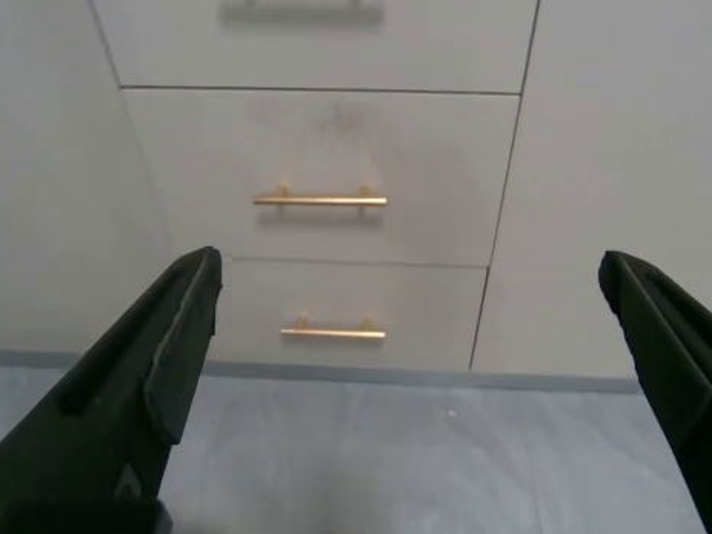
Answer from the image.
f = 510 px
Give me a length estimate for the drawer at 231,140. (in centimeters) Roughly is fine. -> 39cm
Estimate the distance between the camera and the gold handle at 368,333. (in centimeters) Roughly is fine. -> 69cm
